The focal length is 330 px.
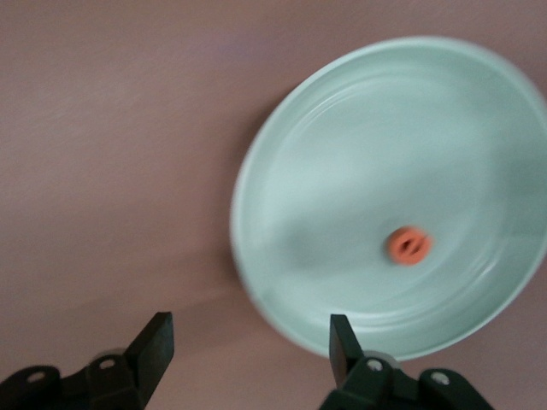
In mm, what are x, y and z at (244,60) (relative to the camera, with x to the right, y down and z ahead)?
(-18, -83, 187)

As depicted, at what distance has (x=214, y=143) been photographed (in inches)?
7.81

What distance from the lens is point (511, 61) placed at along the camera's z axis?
0.654 feet

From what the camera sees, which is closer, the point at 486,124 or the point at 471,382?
the point at 486,124

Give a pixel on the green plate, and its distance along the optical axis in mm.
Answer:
[385, 154], 204 mm

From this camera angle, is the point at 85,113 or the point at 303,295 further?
the point at 303,295

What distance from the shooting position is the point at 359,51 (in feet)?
0.549

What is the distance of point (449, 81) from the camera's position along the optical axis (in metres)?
0.188

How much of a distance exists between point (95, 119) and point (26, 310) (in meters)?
0.138

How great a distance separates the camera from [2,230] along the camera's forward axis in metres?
0.203

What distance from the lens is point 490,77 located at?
7.07 inches

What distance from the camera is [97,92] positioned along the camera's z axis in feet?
0.610

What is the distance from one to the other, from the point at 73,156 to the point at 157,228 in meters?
0.064

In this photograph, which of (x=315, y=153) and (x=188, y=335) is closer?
(x=315, y=153)

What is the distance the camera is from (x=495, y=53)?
19.8cm

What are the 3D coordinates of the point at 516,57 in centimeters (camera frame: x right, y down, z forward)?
(14.6, -9.0, 19.9)

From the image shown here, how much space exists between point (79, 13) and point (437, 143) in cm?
21.7

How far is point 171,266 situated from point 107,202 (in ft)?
0.186
